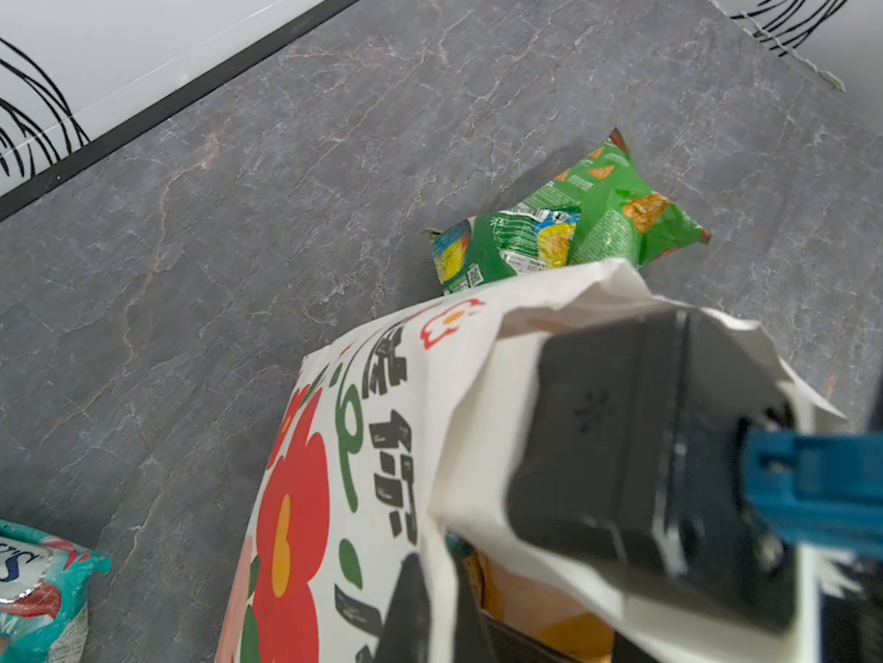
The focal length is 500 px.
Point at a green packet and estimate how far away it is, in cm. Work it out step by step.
Pixel: (596, 215)
Edges: (435, 265), (652, 189)
Size in the image = sqrt((652 - 435)^2 + (265 - 189)^2) = 230 px
True size ≈ 17.3 cm
Distance = focal length * true size / size in the image = 500 * 17.3 / 230 = 37.6 cm
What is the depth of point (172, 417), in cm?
36.2
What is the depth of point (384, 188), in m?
0.438
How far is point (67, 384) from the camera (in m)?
0.366
